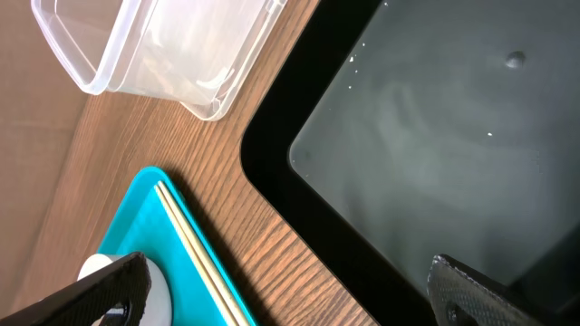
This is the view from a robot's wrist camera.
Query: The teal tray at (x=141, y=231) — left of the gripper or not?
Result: Yes
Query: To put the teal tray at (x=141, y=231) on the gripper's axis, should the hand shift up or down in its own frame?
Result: Down
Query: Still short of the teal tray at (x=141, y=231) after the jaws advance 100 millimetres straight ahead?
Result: Yes
